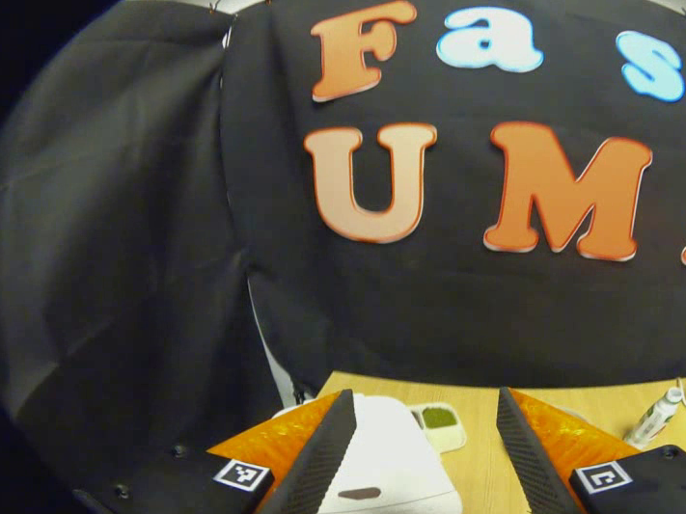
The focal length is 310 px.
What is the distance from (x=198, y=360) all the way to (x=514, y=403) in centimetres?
87.9

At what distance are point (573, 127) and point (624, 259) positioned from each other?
1.051 ft

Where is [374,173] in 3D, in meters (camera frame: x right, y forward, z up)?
(0.063, 0.653, 0.209)

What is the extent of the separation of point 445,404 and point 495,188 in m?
0.542

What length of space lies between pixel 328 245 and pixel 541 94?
2.063 feet

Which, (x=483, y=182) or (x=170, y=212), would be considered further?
(x=170, y=212)

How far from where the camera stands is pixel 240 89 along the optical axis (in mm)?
767

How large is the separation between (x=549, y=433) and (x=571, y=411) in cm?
64.0

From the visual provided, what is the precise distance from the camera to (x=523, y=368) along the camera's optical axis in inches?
24.10

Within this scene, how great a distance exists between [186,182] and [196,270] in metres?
0.270

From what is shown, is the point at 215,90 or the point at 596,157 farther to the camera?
the point at 215,90

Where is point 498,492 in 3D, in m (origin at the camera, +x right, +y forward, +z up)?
(0.229, 0.334, -0.470)

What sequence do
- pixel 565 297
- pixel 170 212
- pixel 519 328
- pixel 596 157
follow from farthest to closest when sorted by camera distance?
pixel 170 212, pixel 519 328, pixel 565 297, pixel 596 157

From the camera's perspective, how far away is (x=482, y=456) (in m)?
0.428

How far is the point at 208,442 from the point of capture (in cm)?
75.3

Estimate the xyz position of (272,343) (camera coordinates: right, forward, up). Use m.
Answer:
(-0.272, 1.074, -0.349)

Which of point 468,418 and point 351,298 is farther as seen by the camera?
point 351,298

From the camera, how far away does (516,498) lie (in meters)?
0.307

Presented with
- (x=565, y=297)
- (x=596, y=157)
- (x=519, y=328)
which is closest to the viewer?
(x=596, y=157)

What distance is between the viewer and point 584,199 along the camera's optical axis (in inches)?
16.61

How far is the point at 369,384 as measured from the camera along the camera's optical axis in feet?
2.375

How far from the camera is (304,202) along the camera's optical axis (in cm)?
81.5

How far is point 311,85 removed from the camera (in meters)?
0.663
